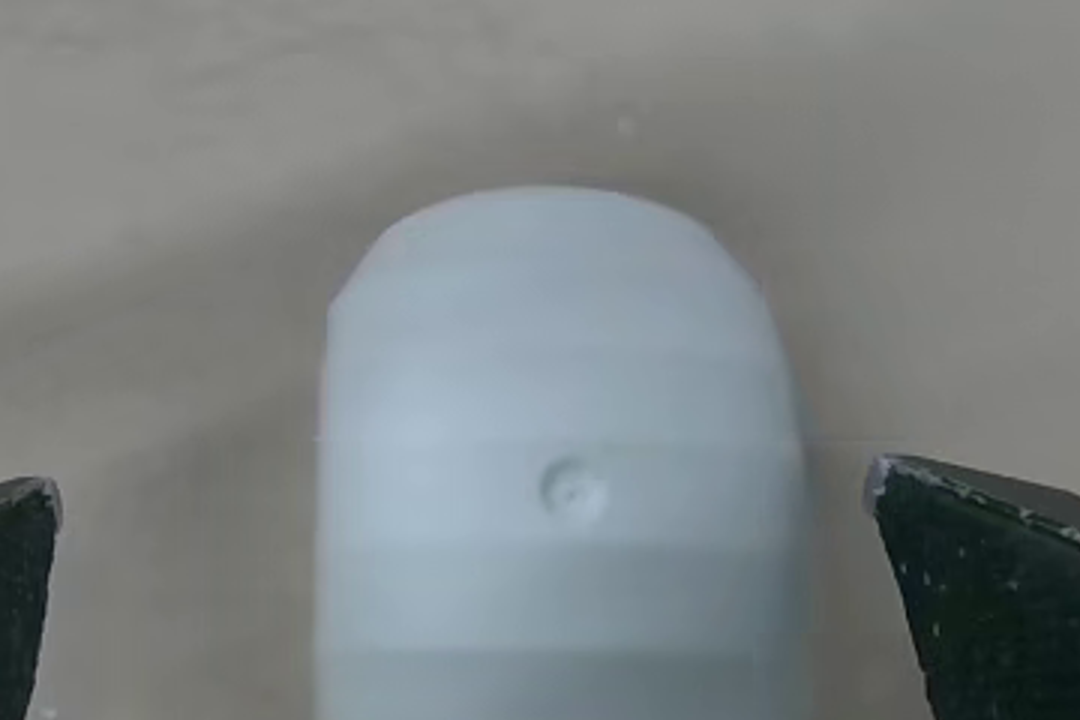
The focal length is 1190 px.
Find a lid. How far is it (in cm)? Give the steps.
Position in the image: (568, 538)
Opposite edges: (316, 547), (802, 547)
Size in pixels = 802 − 316 = 486 px
True size ≈ 3.8 cm
Depth = focal length × true size / size in pixels = 1190 × 3.8 / 486 = 9.3 cm
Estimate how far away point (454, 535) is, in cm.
8.8
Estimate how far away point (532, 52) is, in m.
0.126
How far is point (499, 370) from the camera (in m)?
0.090
